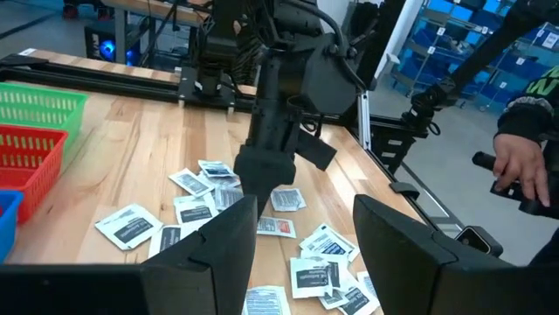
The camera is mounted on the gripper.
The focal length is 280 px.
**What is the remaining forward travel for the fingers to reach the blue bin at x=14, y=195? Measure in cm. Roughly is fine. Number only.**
13

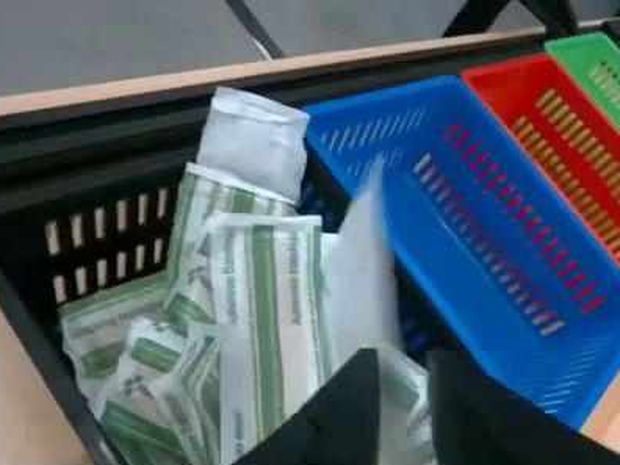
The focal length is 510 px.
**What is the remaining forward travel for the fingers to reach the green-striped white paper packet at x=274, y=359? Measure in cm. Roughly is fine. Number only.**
3

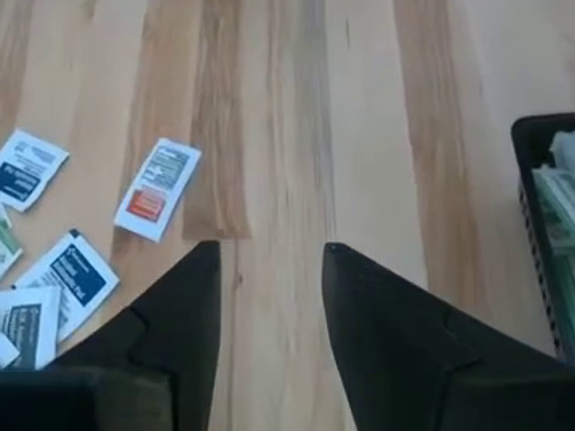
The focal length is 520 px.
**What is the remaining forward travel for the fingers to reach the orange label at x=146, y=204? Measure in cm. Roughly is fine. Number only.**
19

